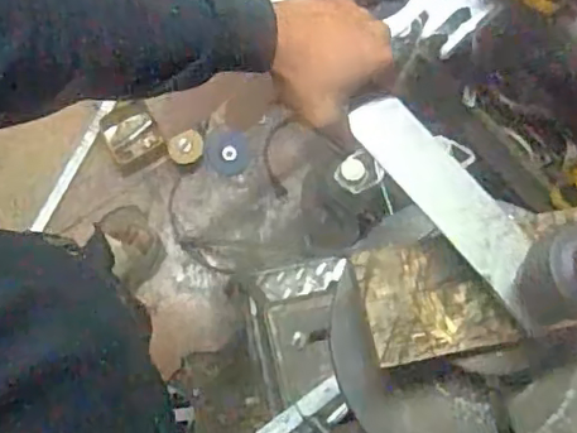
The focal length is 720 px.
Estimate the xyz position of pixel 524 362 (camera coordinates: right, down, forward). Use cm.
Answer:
(18.2, 11.3, 59.1)

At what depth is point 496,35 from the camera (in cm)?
110.5

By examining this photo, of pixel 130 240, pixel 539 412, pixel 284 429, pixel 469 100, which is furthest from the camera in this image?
pixel 130 240

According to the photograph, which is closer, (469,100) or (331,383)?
(331,383)

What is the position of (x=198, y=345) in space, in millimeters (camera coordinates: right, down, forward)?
(-197, 274, 1555)

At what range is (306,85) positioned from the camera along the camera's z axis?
517 millimetres

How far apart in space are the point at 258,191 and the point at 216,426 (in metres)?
0.49

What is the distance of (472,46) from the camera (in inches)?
44.35

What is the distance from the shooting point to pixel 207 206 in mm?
1565

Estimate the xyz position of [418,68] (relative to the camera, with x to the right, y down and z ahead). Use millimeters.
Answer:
(208, -241, 1167)

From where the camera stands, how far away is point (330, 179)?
1237 millimetres

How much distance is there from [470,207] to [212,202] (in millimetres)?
1070

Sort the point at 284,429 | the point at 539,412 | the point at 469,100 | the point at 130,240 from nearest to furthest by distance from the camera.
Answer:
the point at 539,412 < the point at 284,429 < the point at 469,100 < the point at 130,240

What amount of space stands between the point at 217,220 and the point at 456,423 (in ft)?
3.23

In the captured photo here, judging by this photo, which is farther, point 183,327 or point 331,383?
point 183,327

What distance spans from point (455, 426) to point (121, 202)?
1.11 meters

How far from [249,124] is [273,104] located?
7.0 cm

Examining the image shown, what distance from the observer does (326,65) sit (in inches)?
20.35

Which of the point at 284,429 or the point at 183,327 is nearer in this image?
the point at 284,429

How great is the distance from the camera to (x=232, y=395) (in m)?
1.49

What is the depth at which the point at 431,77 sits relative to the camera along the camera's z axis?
1.17 metres

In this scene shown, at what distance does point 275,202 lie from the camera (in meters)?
1.57

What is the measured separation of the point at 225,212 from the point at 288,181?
0.16 metres
